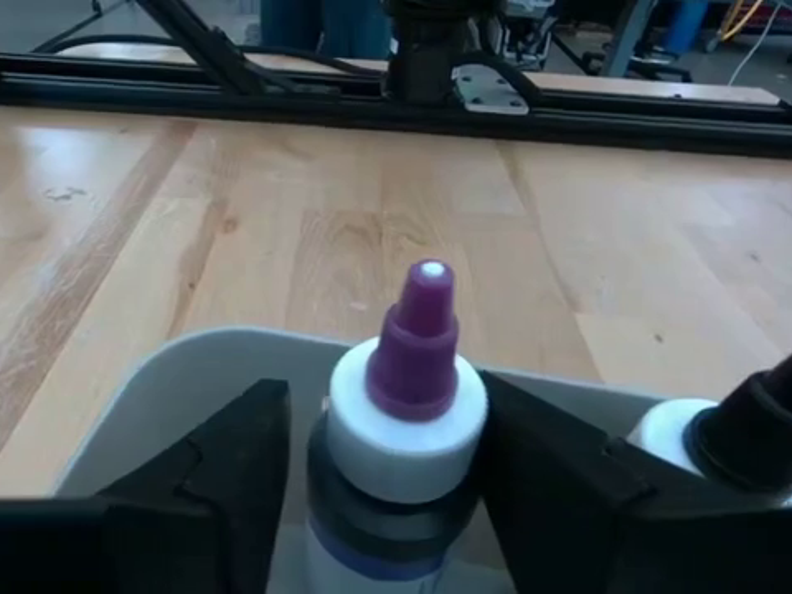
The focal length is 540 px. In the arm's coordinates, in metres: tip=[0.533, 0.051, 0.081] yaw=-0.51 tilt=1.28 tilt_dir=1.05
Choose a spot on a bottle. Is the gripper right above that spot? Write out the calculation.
Bottle: pixel (748, 439)
Where the gripper would land: (350, 590)
Offset right in the picture ≈ 0.050 m
Offset up in the picture ≈ -0.027 m (measured parallel to the ground, though from here the point appears above the landing spot)
Picture right, in the arm's axes = (cos(yaw), sin(yaw)) = (cos(-0.51), sin(-0.51)) = (0.873, -0.488)
Picture up, in the arm's axes = (-sin(yaw), cos(yaw)) = (0.488, 0.873)
Move = offset right × picture right + offset up × picture up = 0.050 × (0.873, -0.488) + (-0.027) × (0.488, 0.873) = (0.030, -0.048) m
Target = tip + move = (0.533, 0.051) + (0.030, -0.048) = (0.563, 0.003) m
Distance to move = √(0.030² + (-0.048)²) = 0.057 m
Lined up (within 0.02 m)? 0.057 ≥ 0.02, so no
